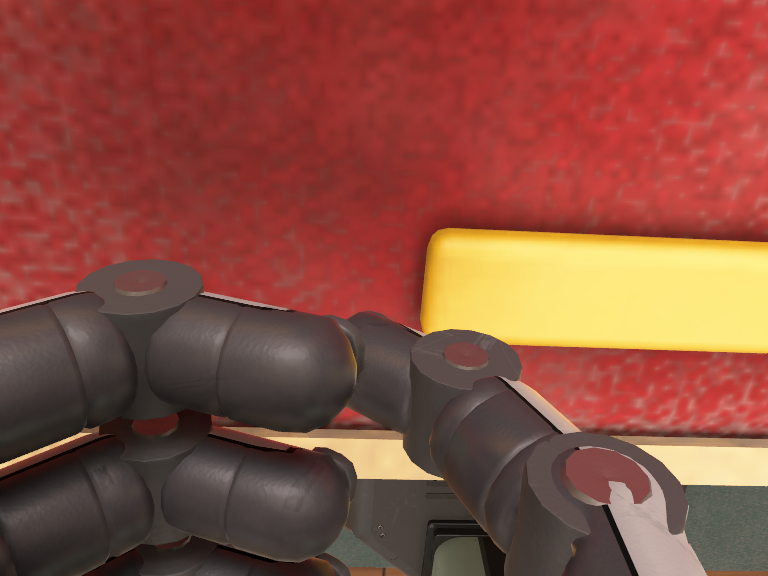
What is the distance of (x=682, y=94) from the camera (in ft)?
0.511

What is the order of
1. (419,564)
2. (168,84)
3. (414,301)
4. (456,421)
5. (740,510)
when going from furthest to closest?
(740,510)
(419,564)
(414,301)
(168,84)
(456,421)

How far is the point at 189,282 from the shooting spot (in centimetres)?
9.0

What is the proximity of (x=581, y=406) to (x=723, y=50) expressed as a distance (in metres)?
0.100

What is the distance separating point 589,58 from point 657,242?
0.047m

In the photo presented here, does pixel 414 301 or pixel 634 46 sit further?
pixel 414 301

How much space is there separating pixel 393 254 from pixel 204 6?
0.071m

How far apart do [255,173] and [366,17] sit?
0.044 m

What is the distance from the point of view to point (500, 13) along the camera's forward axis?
14.6 cm

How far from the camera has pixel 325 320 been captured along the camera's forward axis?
3.33 inches

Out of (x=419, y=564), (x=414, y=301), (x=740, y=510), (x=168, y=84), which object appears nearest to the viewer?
(x=168, y=84)

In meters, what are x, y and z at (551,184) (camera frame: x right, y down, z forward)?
(0.041, -0.025, 0.164)

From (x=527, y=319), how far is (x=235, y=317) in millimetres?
100

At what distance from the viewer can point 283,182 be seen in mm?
162

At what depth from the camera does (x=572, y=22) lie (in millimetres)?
148

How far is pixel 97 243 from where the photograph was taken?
0.167 metres

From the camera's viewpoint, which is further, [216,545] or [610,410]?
[610,410]

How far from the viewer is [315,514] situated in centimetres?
9.1

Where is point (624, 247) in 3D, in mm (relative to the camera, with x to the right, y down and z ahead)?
(58, -10, 162)

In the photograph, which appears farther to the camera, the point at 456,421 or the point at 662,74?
the point at 662,74

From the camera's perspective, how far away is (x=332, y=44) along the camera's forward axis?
148 millimetres

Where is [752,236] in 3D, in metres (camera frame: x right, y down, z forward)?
(0.094, -0.013, 0.173)

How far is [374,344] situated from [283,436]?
83mm
